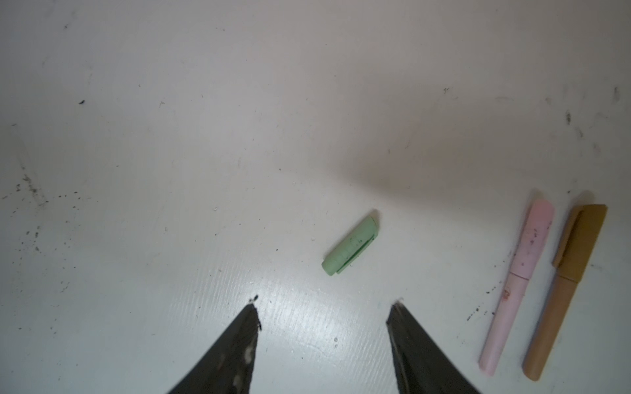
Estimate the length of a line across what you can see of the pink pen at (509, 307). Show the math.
Actual size ≈ 13.8 cm
Opposite edges: (487, 374), (546, 200)
Apparent size = √((546 - 487)² + (374 - 200)²) = 184 px
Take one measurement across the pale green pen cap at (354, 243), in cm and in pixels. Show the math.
Actual size ≈ 5.8 cm
Opposite edges: (326, 271), (376, 222)
Apparent size = √((376 - 326)² + (271 - 222)²) = 70 px
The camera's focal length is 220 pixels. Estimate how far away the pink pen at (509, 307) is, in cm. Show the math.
Distance = focal length · actual size / apparent size = 220 · 13.8 / 184 = 16.5 cm
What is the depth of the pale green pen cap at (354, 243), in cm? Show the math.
Distance = focal length · actual size / apparent size = 220 · 5.8 / 70 = 18.2 cm
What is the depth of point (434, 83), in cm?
18.6
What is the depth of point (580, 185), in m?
0.177
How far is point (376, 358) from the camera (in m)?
0.193
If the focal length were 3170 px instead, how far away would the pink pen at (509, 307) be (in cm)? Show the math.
Distance = focal length · actual size / apparent size = 3170 · 13.8 / 184 = 237.8 cm
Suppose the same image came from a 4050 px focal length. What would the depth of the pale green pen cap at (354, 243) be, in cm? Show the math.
Distance = focal length · actual size / apparent size = 4050 · 5.8 / 70 = 335.6 cm
